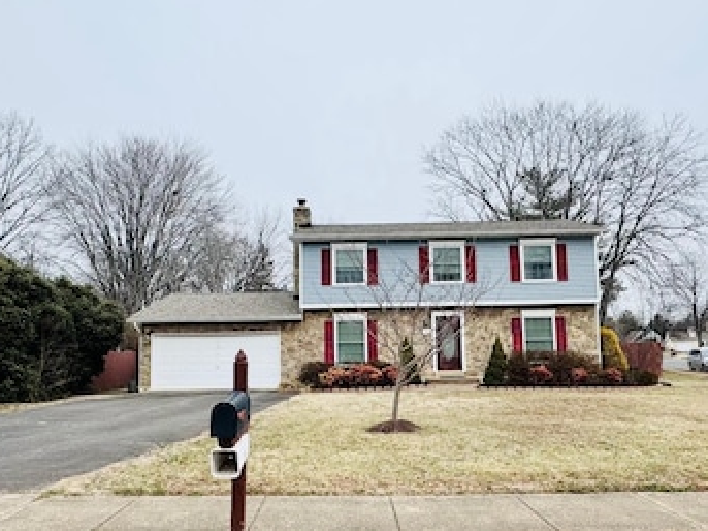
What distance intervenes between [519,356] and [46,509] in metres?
16.6

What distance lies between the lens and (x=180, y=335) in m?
22.1

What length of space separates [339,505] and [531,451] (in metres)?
3.74

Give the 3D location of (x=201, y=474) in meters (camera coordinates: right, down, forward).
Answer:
(-1.80, 2.48, 6.95)

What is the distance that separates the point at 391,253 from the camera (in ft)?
72.8

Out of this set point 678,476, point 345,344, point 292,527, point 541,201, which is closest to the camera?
point 292,527

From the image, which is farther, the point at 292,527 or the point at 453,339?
the point at 453,339

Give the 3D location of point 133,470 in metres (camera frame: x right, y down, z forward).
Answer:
(-2.72, 2.54, 7.27)

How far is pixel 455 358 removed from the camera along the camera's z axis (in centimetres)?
2180

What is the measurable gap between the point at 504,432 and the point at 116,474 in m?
6.17

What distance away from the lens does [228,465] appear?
14.1 feet

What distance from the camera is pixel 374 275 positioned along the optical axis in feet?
72.2

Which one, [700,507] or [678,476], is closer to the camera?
[700,507]

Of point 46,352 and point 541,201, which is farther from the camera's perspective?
point 541,201

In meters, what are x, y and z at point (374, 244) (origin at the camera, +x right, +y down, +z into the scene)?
(0.79, -0.69, 22.20)

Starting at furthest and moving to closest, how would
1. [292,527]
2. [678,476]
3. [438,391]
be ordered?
1. [438,391]
2. [678,476]
3. [292,527]

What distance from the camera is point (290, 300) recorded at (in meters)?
23.6

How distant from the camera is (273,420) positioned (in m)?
11.8

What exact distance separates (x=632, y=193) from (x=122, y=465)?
29.9 m

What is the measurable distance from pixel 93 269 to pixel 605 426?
29803 mm

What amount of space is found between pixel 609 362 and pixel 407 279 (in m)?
7.90

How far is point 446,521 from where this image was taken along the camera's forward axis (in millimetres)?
5115

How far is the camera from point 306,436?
31.7 feet
